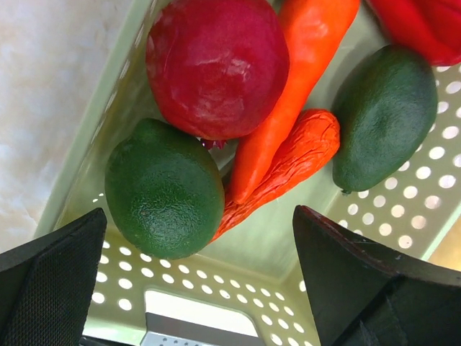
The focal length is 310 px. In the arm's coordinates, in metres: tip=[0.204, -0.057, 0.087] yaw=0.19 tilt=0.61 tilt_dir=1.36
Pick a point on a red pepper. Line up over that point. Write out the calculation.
Red pepper: pixel (446, 28)
Where the gripper would land: (194, 203)
Offset right in the image ≈ 0.142 m
Offset up in the image ≈ 0.089 m
Image right, in the arm's axes = (cos(yaw), sin(yaw)) = (cos(0.19), sin(0.19)) = (0.982, 0.189)
Image up, in the arm's axes = (-sin(yaw), cos(yaw)) = (-0.189, 0.982)
Move = offset right · image right + offset up · image up = 0.142 · (0.982, 0.189) + 0.089 · (-0.189, 0.982) = (0.123, 0.114) m
Goal = tip + move = (0.204, -0.057) + (0.123, 0.114) = (0.327, 0.057) m
Distance to move = √(0.123² + 0.114²) = 0.168 m
Lined up before moving (within 0.02 m)? 0.168 ≥ 0.02, so no
